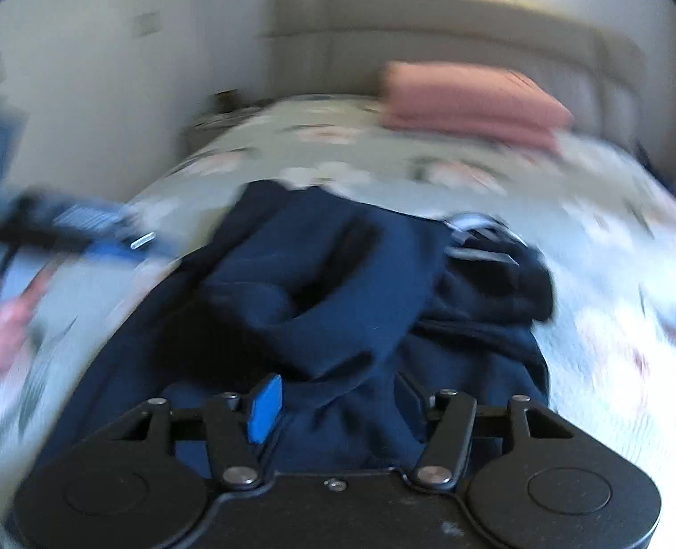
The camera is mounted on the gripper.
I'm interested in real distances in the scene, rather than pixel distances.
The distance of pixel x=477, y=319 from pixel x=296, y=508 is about 0.332 m.
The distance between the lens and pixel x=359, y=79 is 1.350 m.
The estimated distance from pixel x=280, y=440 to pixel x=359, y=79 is 1.526 m.
